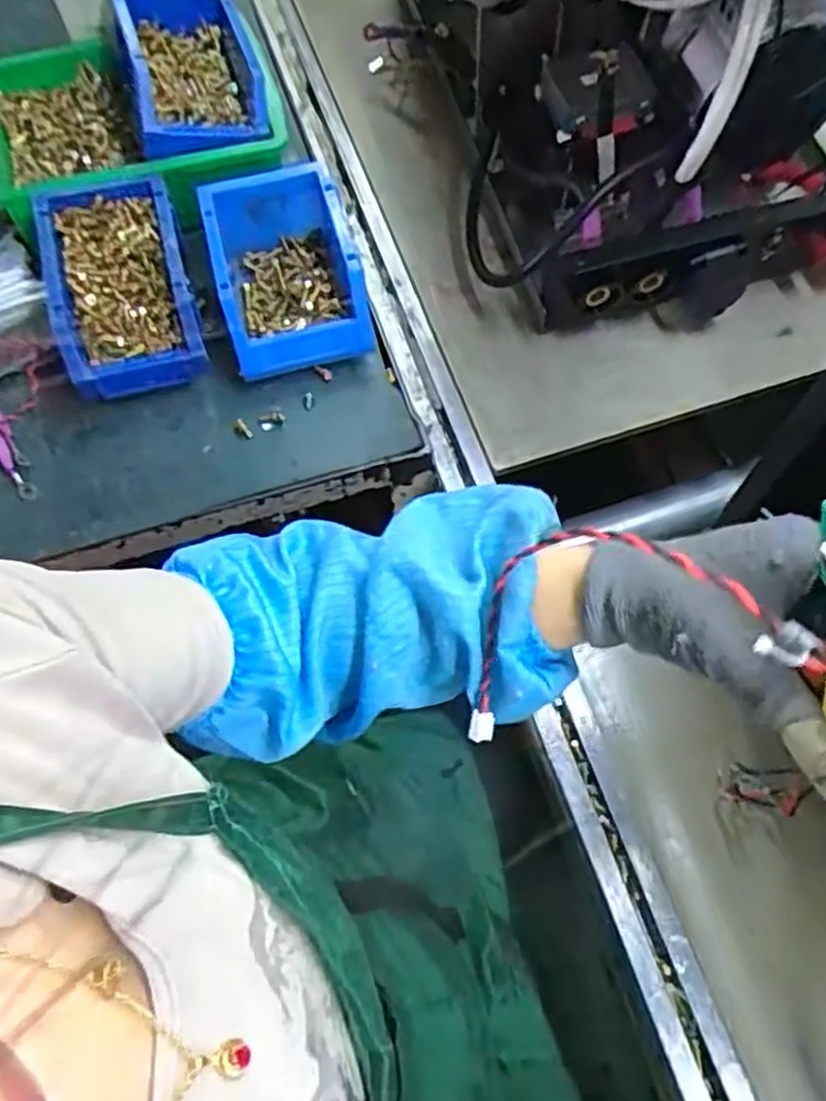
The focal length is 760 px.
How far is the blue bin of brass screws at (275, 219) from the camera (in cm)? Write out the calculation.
Edges: (266, 171), (311, 367)
Actual span ~ 16.2 cm
Apparent span = sqrt((311 - 266)**2 + (367 - 171)**2) = 201 px
Distance = focal length * actual span / apparent span = 760 * 16.2 / 201 = 61.3 cm
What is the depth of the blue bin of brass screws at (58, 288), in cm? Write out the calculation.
Edges: (96, 186), (141, 394)
Actual span ~ 16.9 cm
Apparent span = sqrt((141 - 96)**2 + (394 - 186)**2) = 213 px
Distance = focal length * actual span / apparent span = 760 * 16.9 / 213 = 60.3 cm
